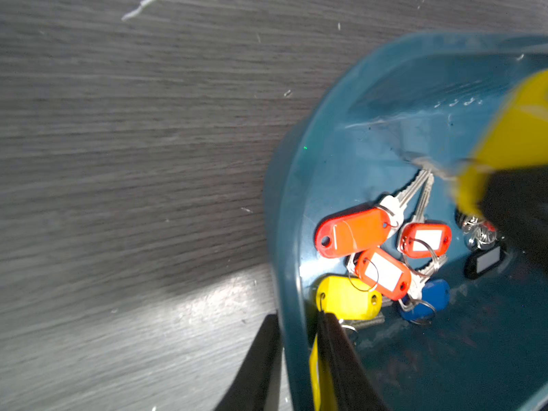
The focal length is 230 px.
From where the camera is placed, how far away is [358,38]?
0.372ft

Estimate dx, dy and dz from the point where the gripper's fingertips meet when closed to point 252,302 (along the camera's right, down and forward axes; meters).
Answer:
(-0.019, 0.000, 0.028)

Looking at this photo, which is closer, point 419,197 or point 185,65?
point 185,65

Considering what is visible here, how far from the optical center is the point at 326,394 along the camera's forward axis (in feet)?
0.23

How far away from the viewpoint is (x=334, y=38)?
11.0 cm

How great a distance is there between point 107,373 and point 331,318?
101mm

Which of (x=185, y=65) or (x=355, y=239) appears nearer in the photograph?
(x=185, y=65)

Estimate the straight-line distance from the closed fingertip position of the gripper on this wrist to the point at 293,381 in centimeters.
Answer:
3.1

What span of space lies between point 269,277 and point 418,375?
9.5cm

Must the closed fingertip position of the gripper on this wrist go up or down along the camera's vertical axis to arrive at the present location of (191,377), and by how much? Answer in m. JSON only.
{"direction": "down", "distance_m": 0.032}

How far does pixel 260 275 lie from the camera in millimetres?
122

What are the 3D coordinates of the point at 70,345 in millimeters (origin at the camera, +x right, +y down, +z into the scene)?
(-82, 53, 102)

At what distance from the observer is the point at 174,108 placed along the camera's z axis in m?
0.10

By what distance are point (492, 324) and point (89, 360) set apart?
221 millimetres

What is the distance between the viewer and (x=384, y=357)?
0.13 metres

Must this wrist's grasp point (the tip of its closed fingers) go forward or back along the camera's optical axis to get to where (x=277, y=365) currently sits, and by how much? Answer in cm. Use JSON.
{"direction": "back", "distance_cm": 2.0}

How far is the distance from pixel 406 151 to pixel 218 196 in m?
0.11

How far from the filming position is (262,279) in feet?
0.40

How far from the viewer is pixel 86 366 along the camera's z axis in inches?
4.13

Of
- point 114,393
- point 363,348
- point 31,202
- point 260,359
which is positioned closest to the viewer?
point 260,359

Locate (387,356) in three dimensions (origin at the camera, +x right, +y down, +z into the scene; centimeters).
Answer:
(6.7, 8.3, 13.1)

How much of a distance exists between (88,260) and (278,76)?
107 mm

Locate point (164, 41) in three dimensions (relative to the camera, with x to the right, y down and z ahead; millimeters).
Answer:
(-42, -59, 91)

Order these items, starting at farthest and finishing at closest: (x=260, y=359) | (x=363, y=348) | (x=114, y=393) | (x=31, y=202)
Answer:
(x=363, y=348), (x=114, y=393), (x=31, y=202), (x=260, y=359)

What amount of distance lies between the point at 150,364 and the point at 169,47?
129mm

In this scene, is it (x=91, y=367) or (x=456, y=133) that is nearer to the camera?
(x=91, y=367)

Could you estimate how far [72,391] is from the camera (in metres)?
0.10
